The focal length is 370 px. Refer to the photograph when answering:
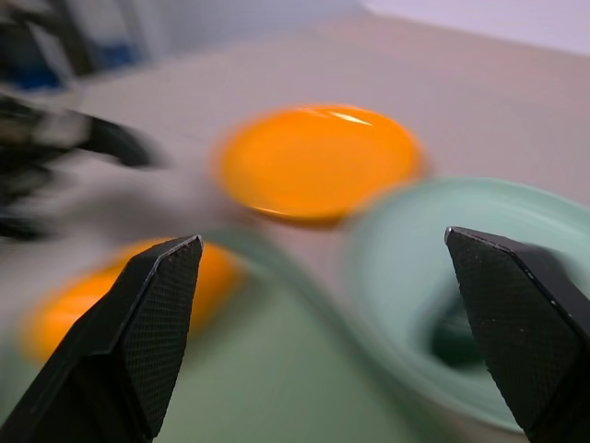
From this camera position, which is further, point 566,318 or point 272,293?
point 272,293

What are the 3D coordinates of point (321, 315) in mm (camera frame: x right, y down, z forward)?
(19, 58, 222)

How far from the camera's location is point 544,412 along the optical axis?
0.065 m

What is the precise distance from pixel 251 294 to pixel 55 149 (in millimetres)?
152

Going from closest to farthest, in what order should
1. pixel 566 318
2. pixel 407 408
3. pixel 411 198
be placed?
1. pixel 566 318
2. pixel 407 408
3. pixel 411 198

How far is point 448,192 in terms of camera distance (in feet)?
0.943

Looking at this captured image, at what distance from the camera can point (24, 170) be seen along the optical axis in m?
0.216

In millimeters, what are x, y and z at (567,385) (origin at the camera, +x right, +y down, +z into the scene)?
(46, 28, 60)

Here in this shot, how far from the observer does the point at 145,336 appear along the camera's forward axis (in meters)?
0.066

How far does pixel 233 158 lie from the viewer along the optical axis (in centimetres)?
36.3

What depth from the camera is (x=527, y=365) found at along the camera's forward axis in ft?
0.226

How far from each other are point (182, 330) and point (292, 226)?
205 millimetres

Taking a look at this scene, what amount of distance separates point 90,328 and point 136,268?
0.016m

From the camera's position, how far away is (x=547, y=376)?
2.52 inches

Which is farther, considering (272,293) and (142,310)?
(272,293)

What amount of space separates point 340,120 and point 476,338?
34.2 centimetres

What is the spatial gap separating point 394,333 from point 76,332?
17.8cm

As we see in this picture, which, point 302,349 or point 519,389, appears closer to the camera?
point 519,389

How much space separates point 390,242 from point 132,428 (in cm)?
21.6

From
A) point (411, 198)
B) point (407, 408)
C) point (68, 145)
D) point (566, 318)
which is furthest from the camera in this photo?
point (411, 198)

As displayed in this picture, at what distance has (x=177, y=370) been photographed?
8.2 cm

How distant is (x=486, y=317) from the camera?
0.271ft

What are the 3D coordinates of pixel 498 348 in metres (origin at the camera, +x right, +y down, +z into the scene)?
(0.045, 0.028, 0.078)
